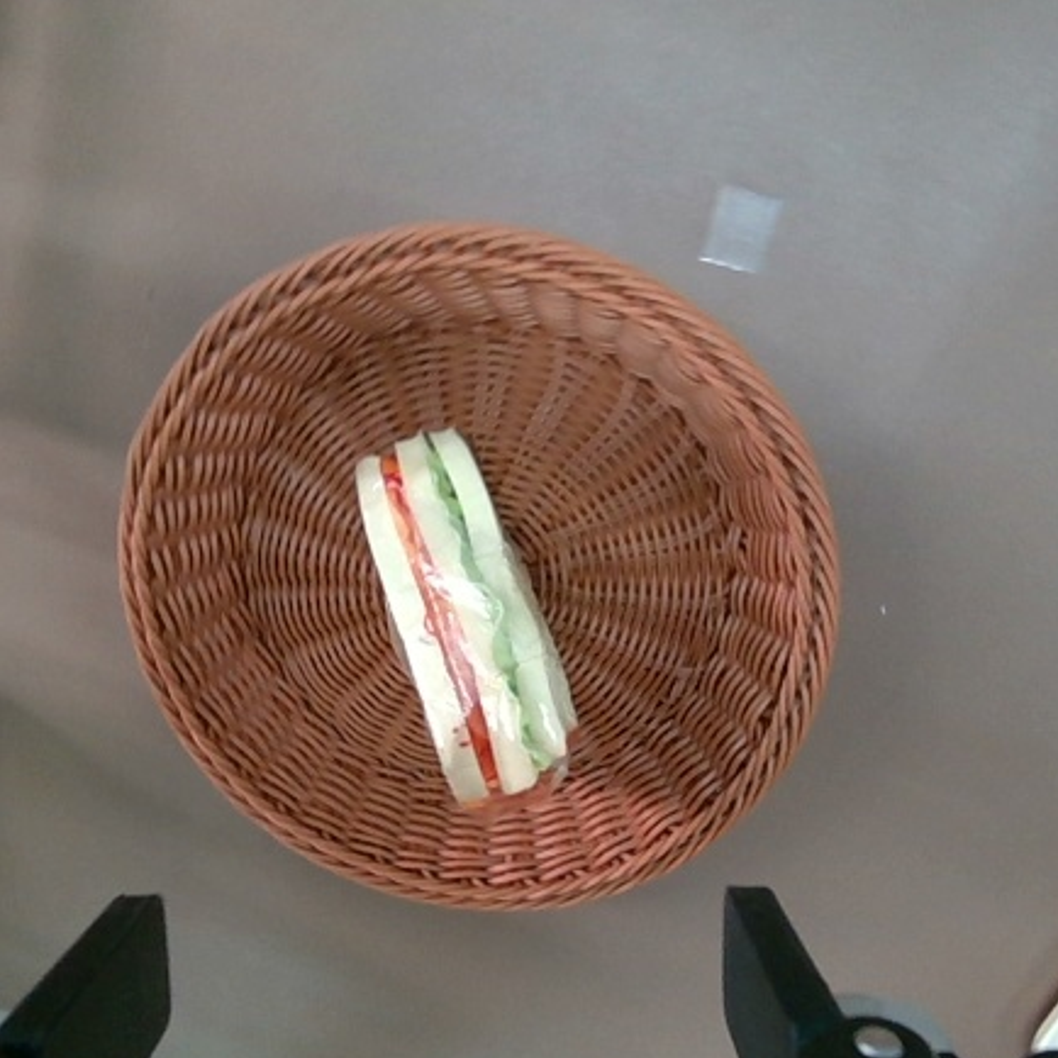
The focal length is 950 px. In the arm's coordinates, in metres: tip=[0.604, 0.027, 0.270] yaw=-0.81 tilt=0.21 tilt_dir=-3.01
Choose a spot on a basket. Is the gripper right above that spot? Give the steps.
Basket: pixel (644, 459)
Where the gripper would land: (550, 483)
Error right in the image ≈ 0.040 m
Error up in the image ≈ 0.010 m
Image right, in the arm's axes = (cos(yaw), sin(yaw)) = (cos(-0.81), sin(-0.81)) = (0.689, -0.724)
Image up, in the arm's axes = (-sin(yaw), cos(yaw)) = (0.724, 0.689)
Move = error right * image right + error up * image up = 0.040 * (0.689, -0.724) + 0.010 * (0.724, 0.689) = (0.035, -0.022) m
Goal = tip + move = (0.604, 0.027) + (0.035, -0.022) = (0.639, 0.005) m
Length of the move = sqrt(0.035^2 + (-0.022)^2) = 0.041 m
Lined up (within 0.02 m)? 0.041 >= 0.02, so no
